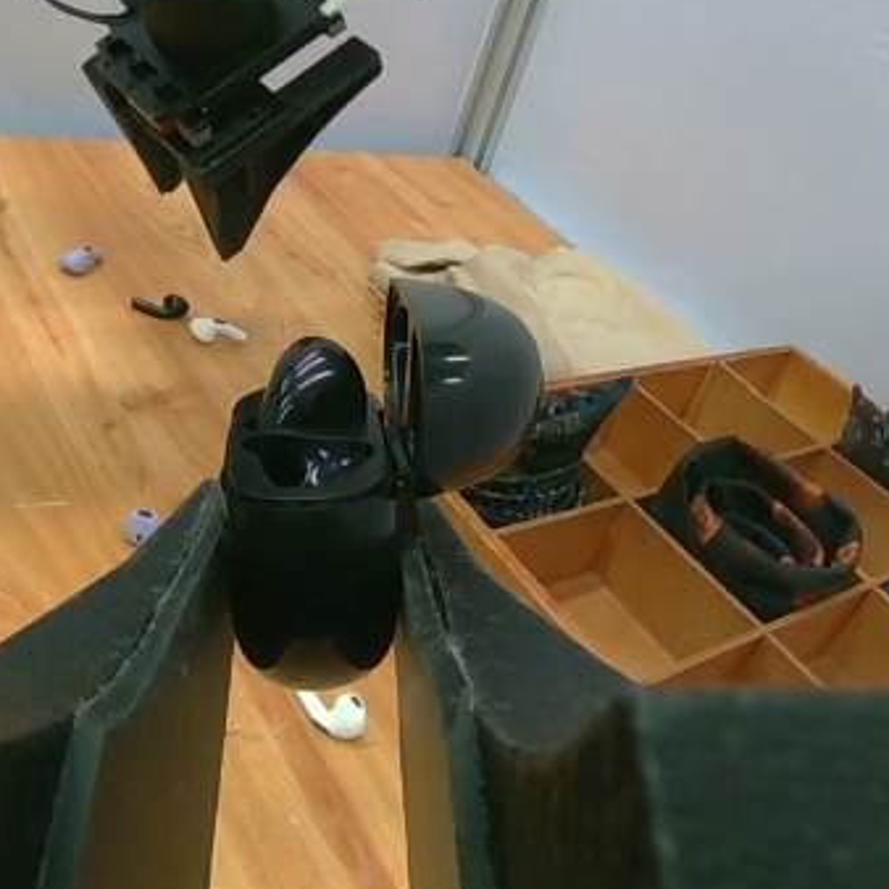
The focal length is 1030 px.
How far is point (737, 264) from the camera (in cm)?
74.9
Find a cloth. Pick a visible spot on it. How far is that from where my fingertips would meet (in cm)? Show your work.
Where the fingertips would meet: at (316, 509), depth: about 14.9 cm
Cloth: at (769, 532), depth: about 47.7 cm
Forward = object depth - fingertip depth = 47.7 - 14.9 = 32.8 cm
Right of the fingertips: about 19.7 cm
Down from the fingertips: about 5.4 cm
Distance = sqrt(forward^2 + right^2 + down^2) = sqrt(32.8^2 + 19.7^2 + 5.4^2) = 38.6 cm
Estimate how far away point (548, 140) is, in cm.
90.7
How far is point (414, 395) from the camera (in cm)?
11.8
